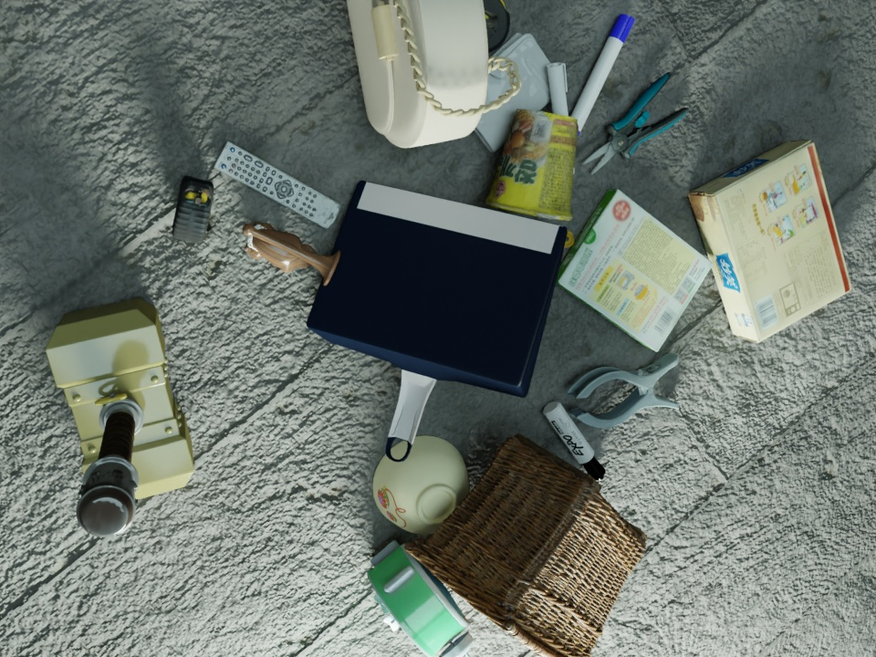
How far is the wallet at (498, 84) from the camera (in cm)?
92.3
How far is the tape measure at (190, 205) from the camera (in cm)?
83.7
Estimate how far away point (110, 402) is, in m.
0.686
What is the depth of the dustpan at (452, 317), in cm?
88.6
